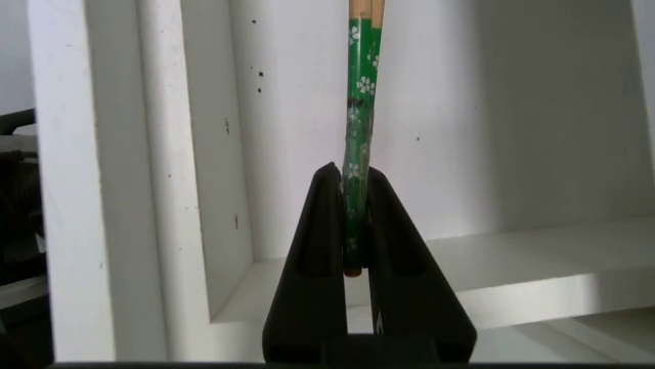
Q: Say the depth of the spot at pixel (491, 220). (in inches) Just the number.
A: 10.7
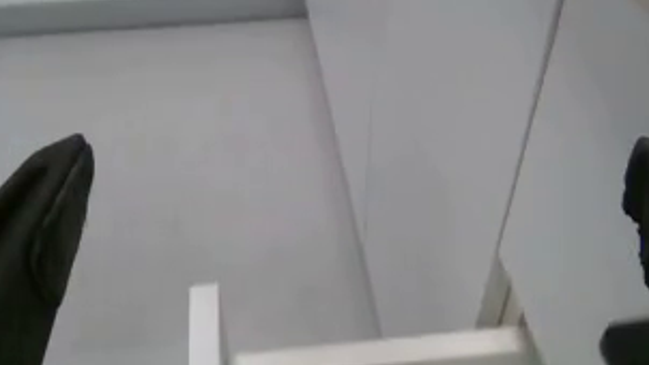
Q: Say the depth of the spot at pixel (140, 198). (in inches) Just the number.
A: 51.7
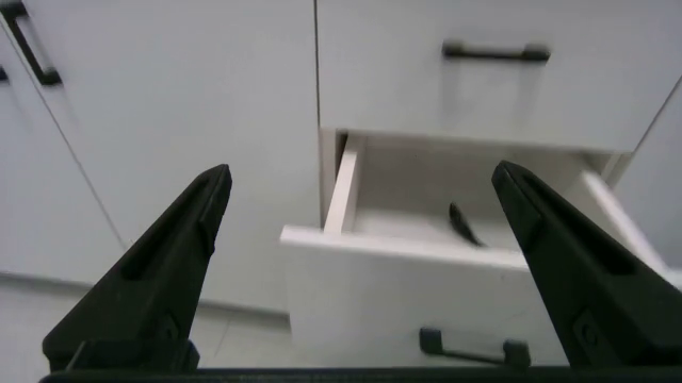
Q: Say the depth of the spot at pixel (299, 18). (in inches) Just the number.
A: 14.2
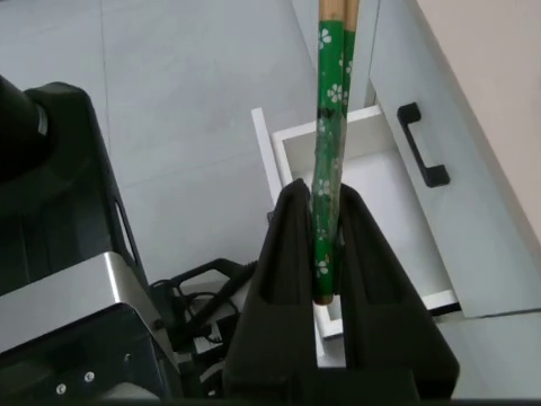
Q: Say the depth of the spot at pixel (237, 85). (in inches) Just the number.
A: 51.3
